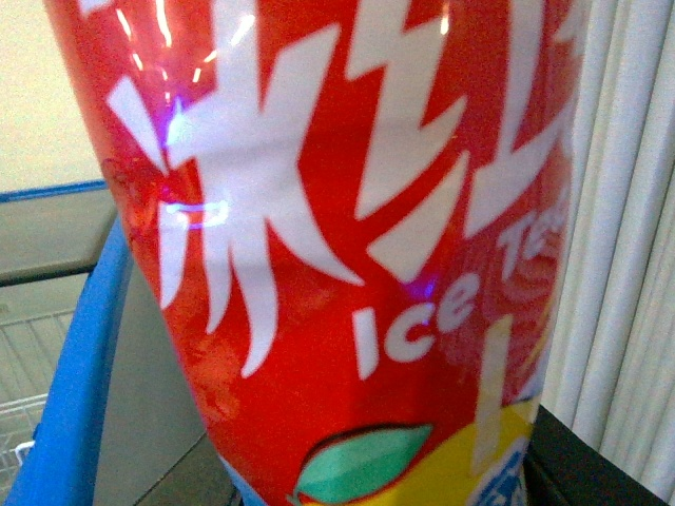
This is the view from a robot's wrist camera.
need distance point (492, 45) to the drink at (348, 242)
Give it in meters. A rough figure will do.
around 0.03 meters
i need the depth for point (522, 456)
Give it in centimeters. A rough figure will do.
around 7 centimeters
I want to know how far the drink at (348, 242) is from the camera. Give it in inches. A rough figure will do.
around 2 inches
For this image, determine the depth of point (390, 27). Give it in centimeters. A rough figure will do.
around 4 centimeters
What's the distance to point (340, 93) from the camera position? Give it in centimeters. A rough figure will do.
around 5 centimeters
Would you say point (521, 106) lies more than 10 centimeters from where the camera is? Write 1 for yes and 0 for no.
0
